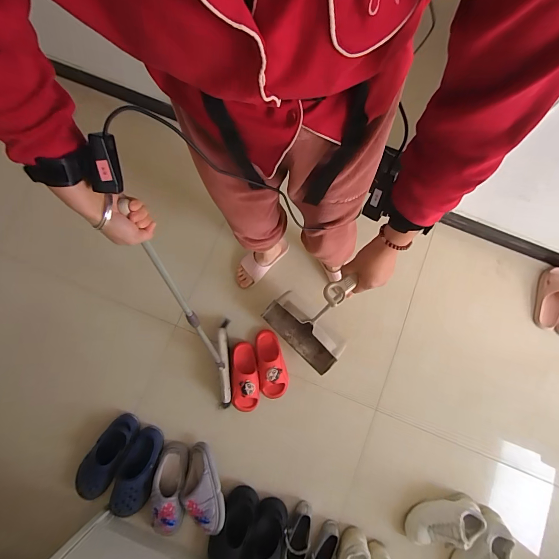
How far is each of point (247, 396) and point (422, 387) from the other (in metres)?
0.668

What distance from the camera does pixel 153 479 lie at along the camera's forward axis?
1.102m

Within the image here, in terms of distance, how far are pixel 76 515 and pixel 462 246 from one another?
6.491 feet

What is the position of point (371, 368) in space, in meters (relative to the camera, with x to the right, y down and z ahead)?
(0.361, 0.349, 1.262)

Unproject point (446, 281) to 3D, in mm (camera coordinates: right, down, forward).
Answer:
(697, 7, 1349)

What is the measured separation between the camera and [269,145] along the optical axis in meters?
0.422

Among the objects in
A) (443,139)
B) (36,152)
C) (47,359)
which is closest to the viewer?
(443,139)

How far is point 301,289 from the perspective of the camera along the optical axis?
1.266 m

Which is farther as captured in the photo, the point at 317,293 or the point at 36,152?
the point at 317,293

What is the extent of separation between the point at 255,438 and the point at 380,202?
1032 millimetres

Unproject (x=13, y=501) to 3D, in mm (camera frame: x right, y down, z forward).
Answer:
(-1053, 879, 1277)

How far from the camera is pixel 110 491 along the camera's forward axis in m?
1.147

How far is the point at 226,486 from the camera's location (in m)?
1.109

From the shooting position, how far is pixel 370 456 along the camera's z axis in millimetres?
1153

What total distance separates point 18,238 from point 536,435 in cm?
263.2

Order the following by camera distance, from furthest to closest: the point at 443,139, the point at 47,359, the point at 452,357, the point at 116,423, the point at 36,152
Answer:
1. the point at 47,359
2. the point at 452,357
3. the point at 116,423
4. the point at 36,152
5. the point at 443,139

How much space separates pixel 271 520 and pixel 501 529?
756 millimetres

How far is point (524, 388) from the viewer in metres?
1.258

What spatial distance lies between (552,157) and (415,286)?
643 millimetres

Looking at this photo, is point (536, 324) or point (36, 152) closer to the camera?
point (36, 152)

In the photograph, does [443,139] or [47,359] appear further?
[47,359]

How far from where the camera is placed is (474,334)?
1.312 m

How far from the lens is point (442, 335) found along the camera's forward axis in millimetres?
1300
